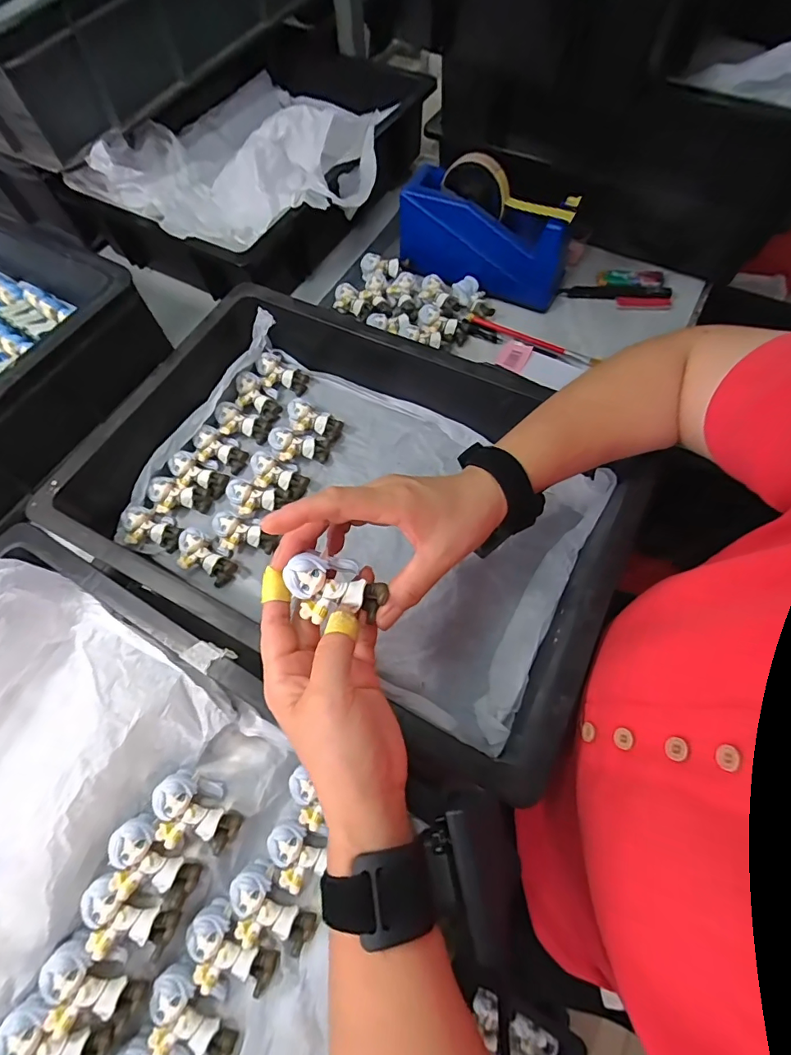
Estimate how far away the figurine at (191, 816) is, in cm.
31.9
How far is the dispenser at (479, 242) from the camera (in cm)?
52.9
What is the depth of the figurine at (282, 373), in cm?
52.3
